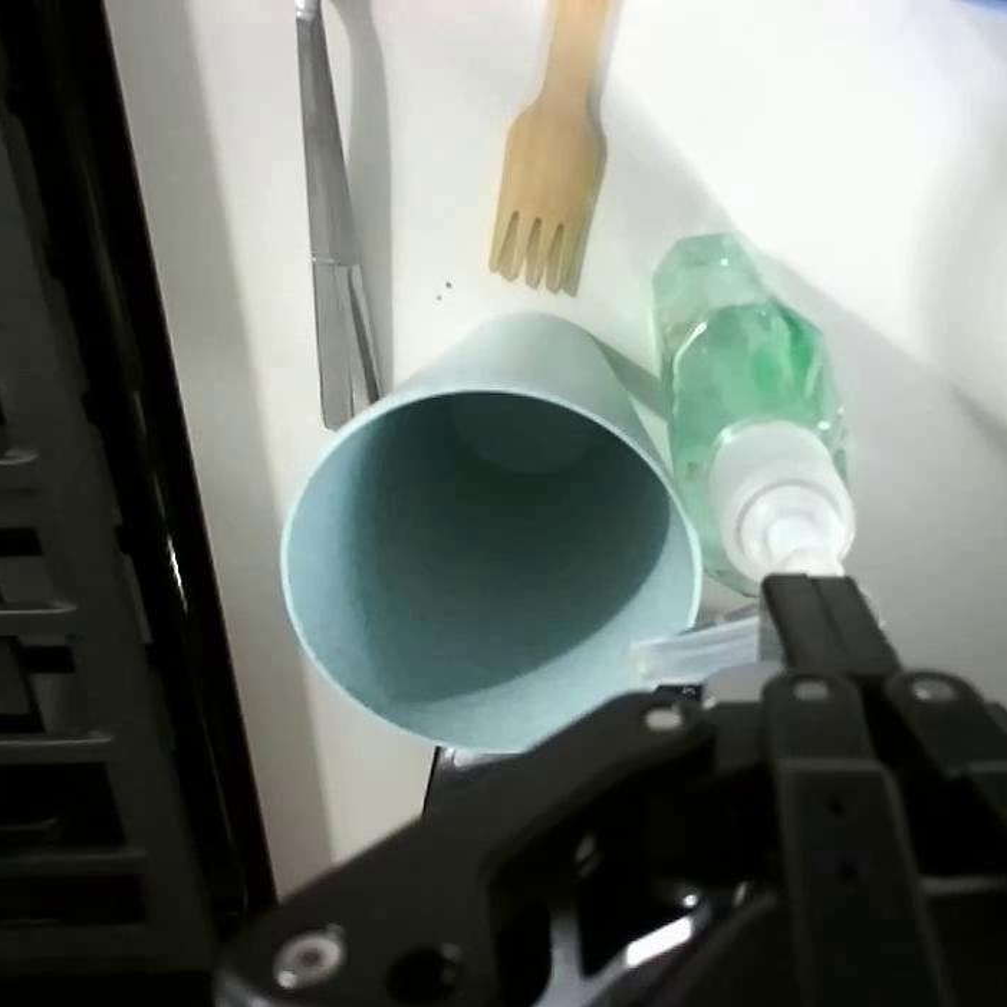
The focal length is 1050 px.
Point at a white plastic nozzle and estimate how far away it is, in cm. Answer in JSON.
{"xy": [785, 514], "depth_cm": 20.1}
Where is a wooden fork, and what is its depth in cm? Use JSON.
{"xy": [549, 163], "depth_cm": 31.1}
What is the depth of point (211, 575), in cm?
37.2
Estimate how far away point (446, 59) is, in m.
0.300
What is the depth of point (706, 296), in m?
0.269
